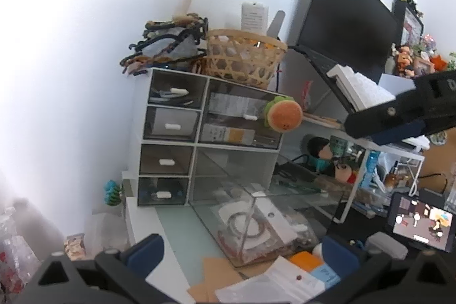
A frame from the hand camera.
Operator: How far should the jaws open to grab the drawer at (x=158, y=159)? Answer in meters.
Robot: 0.038 meters
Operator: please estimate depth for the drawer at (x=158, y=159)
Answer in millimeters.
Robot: 304 millimeters
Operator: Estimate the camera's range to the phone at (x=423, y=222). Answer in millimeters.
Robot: 353 millimeters
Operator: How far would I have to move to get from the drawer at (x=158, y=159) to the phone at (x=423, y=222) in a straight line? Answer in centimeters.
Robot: 45.1 centimeters
